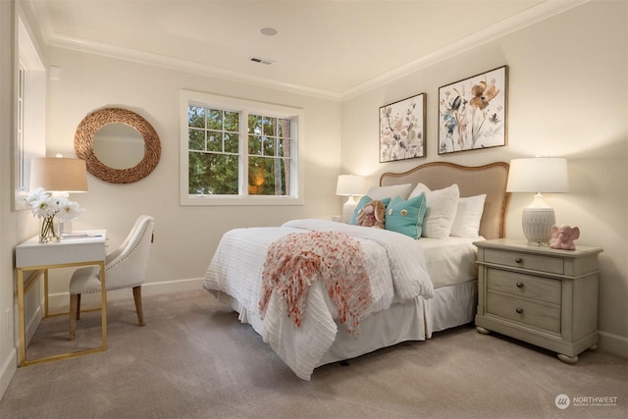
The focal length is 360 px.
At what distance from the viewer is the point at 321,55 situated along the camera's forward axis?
382cm

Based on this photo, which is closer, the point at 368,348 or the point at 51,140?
the point at 368,348

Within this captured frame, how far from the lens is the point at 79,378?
205cm

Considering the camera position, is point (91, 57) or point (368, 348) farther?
point (91, 57)

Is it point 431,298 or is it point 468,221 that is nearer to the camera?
point 431,298

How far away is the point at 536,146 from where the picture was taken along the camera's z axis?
294cm

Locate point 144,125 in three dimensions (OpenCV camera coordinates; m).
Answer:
(-1.79, -0.89, 3.77)

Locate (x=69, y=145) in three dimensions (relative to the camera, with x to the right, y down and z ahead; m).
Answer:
(-2.39, -0.62, 3.46)

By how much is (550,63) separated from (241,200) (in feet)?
11.1

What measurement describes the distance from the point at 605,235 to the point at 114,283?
3604mm

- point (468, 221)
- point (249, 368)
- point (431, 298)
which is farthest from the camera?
point (468, 221)

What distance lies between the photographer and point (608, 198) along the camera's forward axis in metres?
2.50

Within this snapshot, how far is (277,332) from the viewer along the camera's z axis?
6.69ft

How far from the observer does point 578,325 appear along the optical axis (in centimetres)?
226

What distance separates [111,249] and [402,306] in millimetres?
2967

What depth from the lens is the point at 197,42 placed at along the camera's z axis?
3.52m

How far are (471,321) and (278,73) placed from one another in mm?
3401

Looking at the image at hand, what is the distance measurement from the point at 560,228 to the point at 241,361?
229 cm

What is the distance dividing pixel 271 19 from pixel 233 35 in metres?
0.50

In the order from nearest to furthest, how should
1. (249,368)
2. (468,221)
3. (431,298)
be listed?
(249,368) < (431,298) < (468,221)

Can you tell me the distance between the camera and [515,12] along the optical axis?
2.94 m

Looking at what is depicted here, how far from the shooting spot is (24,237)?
2.50m

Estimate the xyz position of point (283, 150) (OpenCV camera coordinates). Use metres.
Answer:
(-0.43, -0.82, 4.93)
